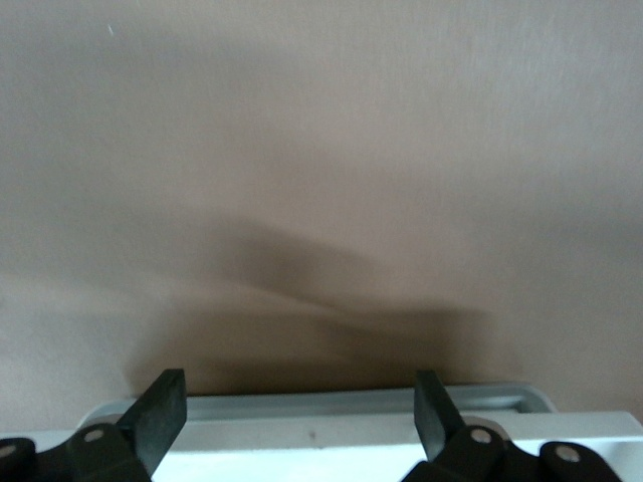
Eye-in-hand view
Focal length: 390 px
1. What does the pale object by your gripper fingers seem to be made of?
It looks like smooth plastic or painted metal.
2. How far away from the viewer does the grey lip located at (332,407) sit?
Depth: 9.4 inches.
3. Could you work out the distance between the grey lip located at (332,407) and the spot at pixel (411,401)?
Straight line: 1.9 inches.
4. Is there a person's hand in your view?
No, none is visible.
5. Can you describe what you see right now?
My two black gripper fingers are in front of a white object with a raised grey rim, with a plain beige-grey surface beyond it marked by soft shadows.
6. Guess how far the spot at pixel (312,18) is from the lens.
It's roughly 6.4 inches from the lens.
